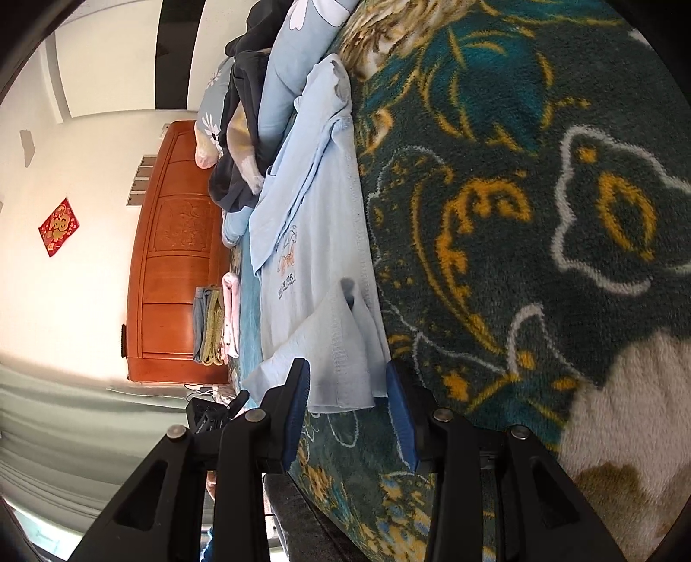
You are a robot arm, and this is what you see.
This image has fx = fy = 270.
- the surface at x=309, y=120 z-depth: 219 mm.
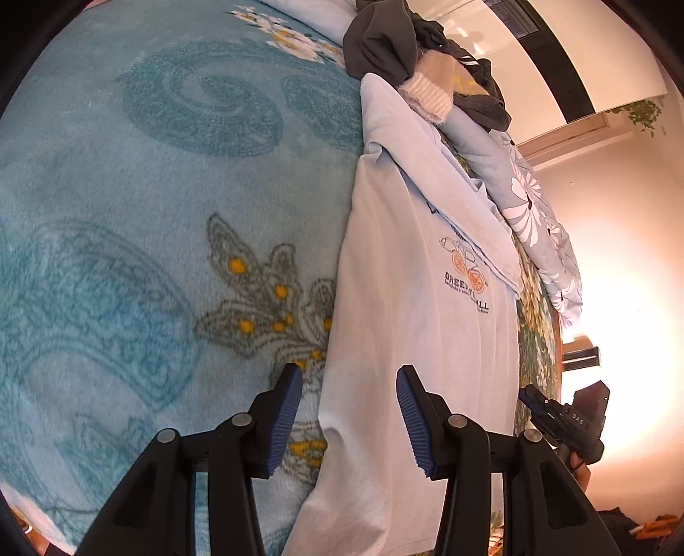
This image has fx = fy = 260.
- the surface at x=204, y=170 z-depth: 112 mm.
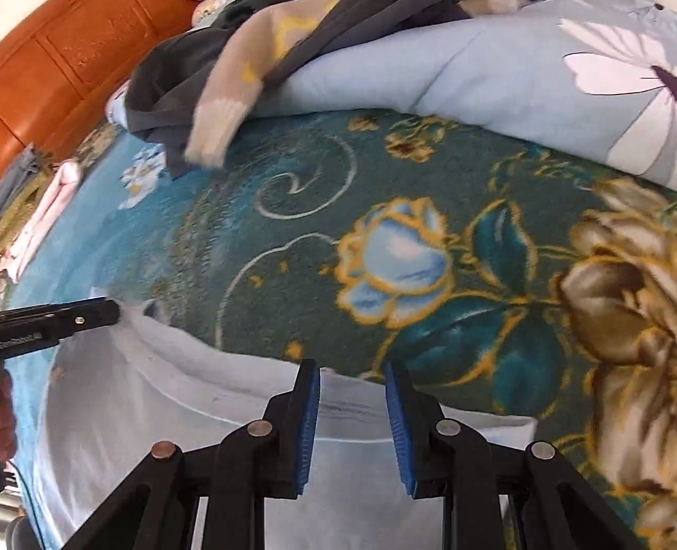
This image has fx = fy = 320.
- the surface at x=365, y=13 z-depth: 195 mm.
